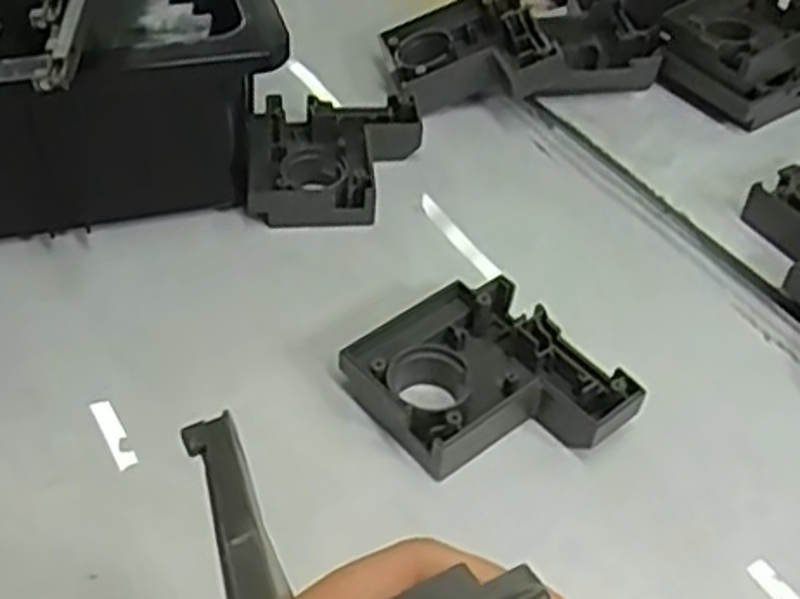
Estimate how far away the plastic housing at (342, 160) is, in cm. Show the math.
Edge pixels: (247, 145), (420, 145)
True size ≈ 8.2 cm
Apparent size = 420 − 247 = 173 px
Focal length ≈ 970 px
Depth = focal length × true size / apparent size = 970 × 8.2 / 173 = 46.0 cm
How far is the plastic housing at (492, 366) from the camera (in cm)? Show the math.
Edge pixels: (432, 293), (588, 449)
True size ≈ 8.2 cm
Apparent size = √((588 − 432)² + (449 − 293)²) = 221 px
Depth = focal length × true size / apparent size = 970 × 8.2 / 221 = 36.0 cm
